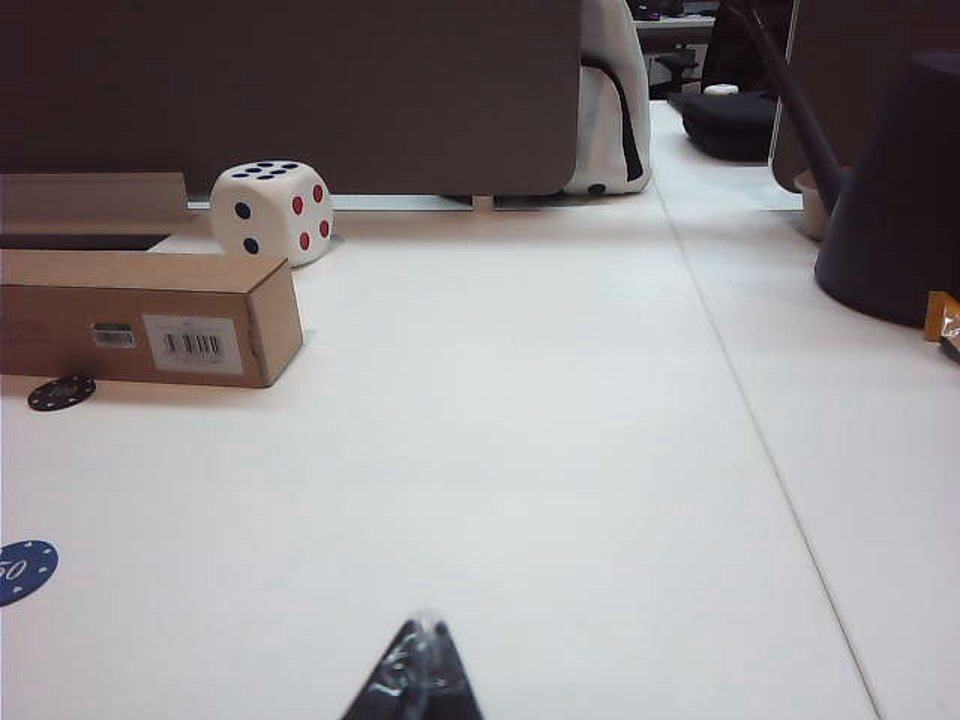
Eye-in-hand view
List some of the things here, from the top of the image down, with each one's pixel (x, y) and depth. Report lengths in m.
- dark desk divider: [846, 57]; 0.612 m
- dark desk divider: [420, 96]; 0.694 m
- gray backpack: [612, 155]; 0.770 m
- white dice: [269, 207]; 0.588 m
- black lamp: [893, 237]; 0.485 m
- cardboard box: [212, 320]; 0.424 m
- black poker chip: [71, 390]; 0.444 m
- blue poker chip: [26, 566]; 0.309 m

